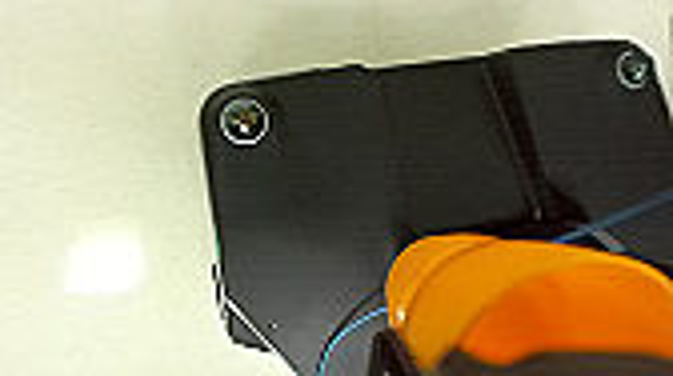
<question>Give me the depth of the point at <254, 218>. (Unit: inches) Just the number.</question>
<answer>16.3</answer>
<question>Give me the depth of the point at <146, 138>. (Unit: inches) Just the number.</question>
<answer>26.9</answer>
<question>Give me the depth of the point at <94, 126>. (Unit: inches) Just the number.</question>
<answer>26.6</answer>
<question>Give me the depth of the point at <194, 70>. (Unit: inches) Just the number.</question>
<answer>27.8</answer>
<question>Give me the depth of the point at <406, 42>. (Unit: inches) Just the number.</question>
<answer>30.6</answer>
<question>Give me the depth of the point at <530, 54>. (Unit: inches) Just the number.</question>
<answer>20.0</answer>
